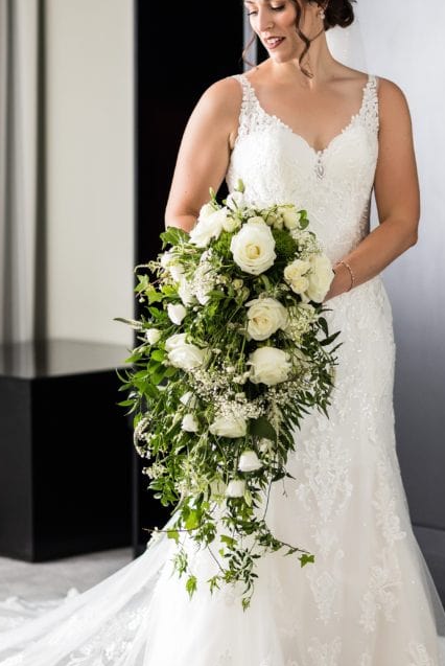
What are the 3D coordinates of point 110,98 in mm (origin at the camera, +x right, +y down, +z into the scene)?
(-465, -968, 6397)

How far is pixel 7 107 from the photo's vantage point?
6.58m

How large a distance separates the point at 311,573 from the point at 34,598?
5.56ft

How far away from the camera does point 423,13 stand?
184 inches

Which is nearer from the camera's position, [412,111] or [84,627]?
[84,627]

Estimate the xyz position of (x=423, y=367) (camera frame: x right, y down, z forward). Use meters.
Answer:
(0.62, 0.11, 4.75)

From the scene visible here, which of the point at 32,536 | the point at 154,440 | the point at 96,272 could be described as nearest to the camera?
the point at 154,440

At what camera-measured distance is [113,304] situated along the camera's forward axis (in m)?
6.48

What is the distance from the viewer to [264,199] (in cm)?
369

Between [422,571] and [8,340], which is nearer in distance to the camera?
[422,571]

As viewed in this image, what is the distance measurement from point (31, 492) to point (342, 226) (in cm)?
220

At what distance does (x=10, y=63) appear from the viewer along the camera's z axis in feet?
21.5

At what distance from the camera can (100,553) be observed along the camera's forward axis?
5.75m

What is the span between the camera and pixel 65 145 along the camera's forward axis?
21.6ft

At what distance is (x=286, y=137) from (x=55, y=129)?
307 cm

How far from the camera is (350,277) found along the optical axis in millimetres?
3619

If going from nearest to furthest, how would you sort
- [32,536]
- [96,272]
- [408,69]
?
[408,69] < [32,536] < [96,272]

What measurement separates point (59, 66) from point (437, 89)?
2355 mm

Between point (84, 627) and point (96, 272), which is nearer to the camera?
point (84, 627)

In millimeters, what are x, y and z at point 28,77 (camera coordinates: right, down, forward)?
(-816, -1074, 6513)

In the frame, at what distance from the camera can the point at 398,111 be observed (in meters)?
3.81

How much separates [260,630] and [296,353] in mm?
660

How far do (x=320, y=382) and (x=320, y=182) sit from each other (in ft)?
1.95
